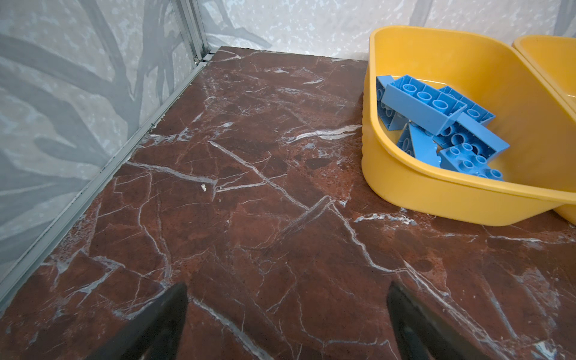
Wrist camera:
TCP advance needed to reach the blue brick @ (417, 144) ... 12.3 cm
the blue lego @ (429, 106) camera distance ... 18.0 cm
L/R of the blue brick @ (417, 144) w.r.t. gripper ... Right
lateral correction for the blue lego @ (429, 106) ... Right
remaining stroke from fingertips to the yellow tub @ (463, 60) ... 24.7 cm
